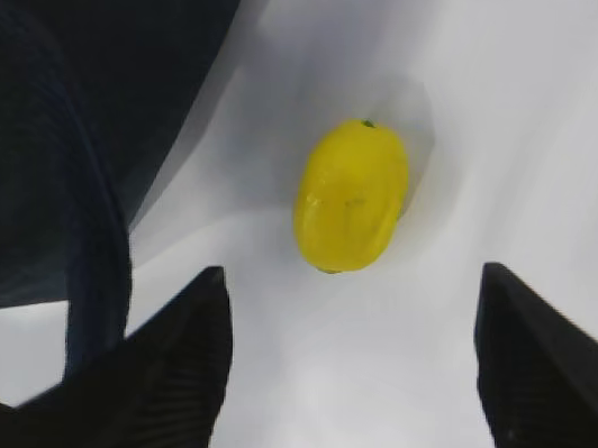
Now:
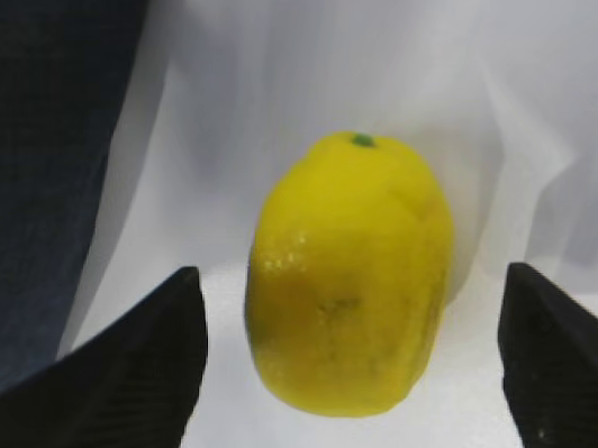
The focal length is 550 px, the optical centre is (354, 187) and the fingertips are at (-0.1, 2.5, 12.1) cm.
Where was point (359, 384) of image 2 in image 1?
[356, 246]
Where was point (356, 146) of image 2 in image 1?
[366, 126]
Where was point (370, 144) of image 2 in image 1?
[373, 126]
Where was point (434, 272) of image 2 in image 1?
[400, 192]
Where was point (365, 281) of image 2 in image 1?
[369, 192]
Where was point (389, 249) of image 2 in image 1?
[383, 178]
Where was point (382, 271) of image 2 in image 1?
[378, 188]
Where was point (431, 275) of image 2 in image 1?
[399, 193]
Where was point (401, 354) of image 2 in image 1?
[380, 231]
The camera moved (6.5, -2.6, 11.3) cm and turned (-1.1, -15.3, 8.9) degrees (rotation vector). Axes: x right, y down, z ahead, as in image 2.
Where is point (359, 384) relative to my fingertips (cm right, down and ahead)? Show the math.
In image 1: (356, 246)
Lens distortion: small
With the camera's turn undone = (356, 246) rotated by (1.1, 15.3, -8.9) degrees = (515, 225)
Shift in y = 225 - 384 = -159 px
Pixels from centre = 225 - 187 = 38 px
Depth = (focal length * move down - pixels from centre * move ahead) / shift = (550 * (-2.6) - 38 * 11.3) / (-159) = (-1430 - 429.4) / (-159) = -1859.4 / (-159) = 11.7 cm
Right of the camera = (x - centre x) * depth / focal length = (359 - 354) * 11.7 / 550 = 0.1 cm
Down from the camera = (y - centre y) * depth / focal length = (384 - 187) * 11.7 / 550 = 4.2 cm
From the fingertips = (right, down, depth) - fingertips = (0.1, 4.2, 11.7) - (-0.1, 2.5, 12.1) = (0.2, 1.7, -0.4) cm
Is that point where the fingertips would close? maybe
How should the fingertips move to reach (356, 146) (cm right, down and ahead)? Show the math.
In image 1: (366, 126)
Lens distortion: small
With the camera's turn undone = (366, 126) rotated by (1.1, 15.3, -8.9) degrees = (506, 100)
Shift in x = 506 - 356 = 150 px
Pixels from centre = 506 - 354 = 152 px
Depth = (focal length * move right - pixels from centre * move ahead) / shift = (550 * 6.5 - 152 * 11.3) / 150 = (3575 - 1717.6) / 150 = 1857.4 / 150 = 12.4 cm
Right of the camera = (x - centre x) * depth / focal length = (356 - 354) * 12.4 / 550 = 0.0 cm
Down from the camera = (y - centre y) * depth / focal length = (146 - 187) * 12.4 / 550 = -0.9 cm
From the fingertips = (right, down, depth) - fingertips = (0.0, -0.9, 12.4) - (-0.1, 2.5, 12.1) = (0.1, -3.4, 0.3) cm
Is that point where the fingertips would close? no
